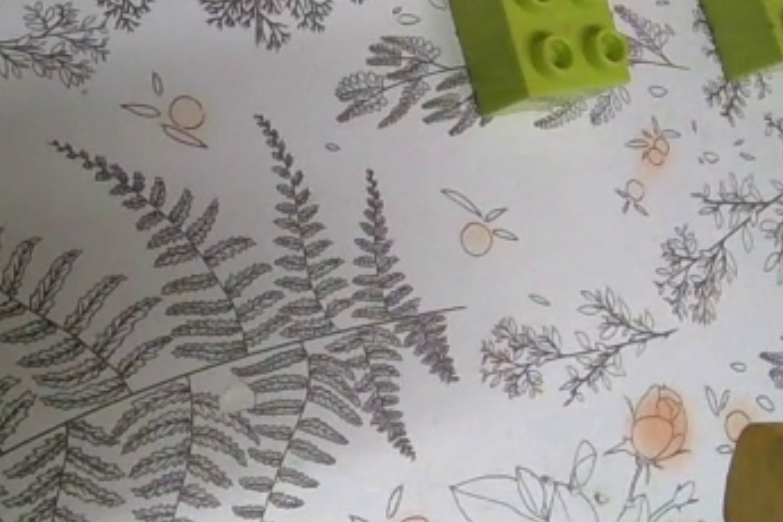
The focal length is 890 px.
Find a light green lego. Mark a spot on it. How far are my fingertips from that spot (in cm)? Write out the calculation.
Where the fingertips would meet: pixel (287, 470), depth ≈ 9.4 cm
Light green lego: pixel (543, 41), depth ≈ 19.6 cm
Forward = object depth − fingertip depth = 19.6 − 9.4 = 10.2 cm
Right of the fingertips ≈ 5.9 cm
Down from the fingertips ≈ -5.8 cm
Straight-line distance = √(forward² + right² + down²) = √(10.2² + 5.9² + (-5.8)²) = 13.1 cm
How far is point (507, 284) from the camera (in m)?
0.20
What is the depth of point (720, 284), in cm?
23.0
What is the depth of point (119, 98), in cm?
17.9
